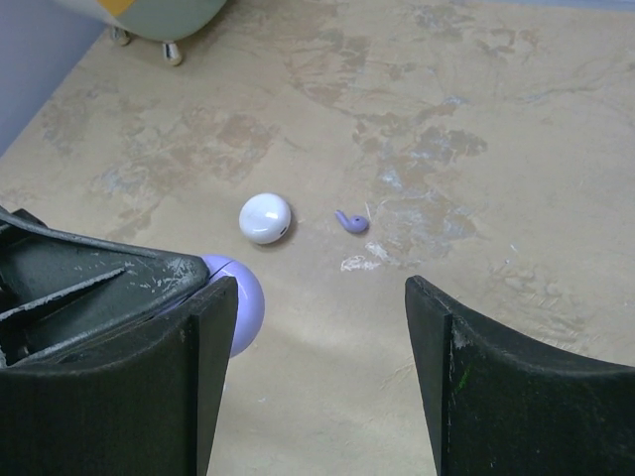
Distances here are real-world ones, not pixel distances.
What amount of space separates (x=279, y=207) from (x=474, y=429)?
294 millimetres

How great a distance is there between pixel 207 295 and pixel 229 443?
0.237 m

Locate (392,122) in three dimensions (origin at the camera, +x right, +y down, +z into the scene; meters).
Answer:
(0.068, -0.120, 0.387)

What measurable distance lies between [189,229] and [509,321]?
308mm

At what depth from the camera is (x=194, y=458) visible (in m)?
0.100

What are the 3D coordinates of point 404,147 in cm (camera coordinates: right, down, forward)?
(7.7, -9.2, 37.2)

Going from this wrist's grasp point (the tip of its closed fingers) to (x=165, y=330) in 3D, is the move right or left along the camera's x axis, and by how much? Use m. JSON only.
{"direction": "left", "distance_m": 0.036}

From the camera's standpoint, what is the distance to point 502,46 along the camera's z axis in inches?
15.34

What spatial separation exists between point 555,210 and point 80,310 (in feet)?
1.079

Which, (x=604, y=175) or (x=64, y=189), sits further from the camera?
(x=64, y=189)

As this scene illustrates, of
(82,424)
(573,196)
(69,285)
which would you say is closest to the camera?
(82,424)

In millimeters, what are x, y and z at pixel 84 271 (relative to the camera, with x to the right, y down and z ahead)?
(-103, 12, 166)

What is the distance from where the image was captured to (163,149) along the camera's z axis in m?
0.459

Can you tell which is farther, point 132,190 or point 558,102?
point 132,190

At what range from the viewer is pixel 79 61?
586mm

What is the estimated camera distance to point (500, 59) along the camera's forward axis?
1.260 feet

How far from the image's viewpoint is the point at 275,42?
1.584 feet

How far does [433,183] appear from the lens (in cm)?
34.9

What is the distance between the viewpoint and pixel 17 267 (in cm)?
16.4

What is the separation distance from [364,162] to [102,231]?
30.0cm

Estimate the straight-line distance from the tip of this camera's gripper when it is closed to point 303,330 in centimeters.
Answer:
18.7

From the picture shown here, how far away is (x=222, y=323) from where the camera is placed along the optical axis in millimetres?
127

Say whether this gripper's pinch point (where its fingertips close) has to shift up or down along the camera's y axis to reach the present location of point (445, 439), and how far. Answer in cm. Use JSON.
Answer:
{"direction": "down", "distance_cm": 3.6}

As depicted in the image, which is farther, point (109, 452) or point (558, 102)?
point (558, 102)

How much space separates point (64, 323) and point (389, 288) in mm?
229

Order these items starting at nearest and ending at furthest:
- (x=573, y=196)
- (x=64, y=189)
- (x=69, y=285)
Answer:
(x=69, y=285) < (x=573, y=196) < (x=64, y=189)

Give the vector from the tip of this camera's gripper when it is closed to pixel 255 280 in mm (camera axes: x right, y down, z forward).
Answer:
(-31, 2, 34)
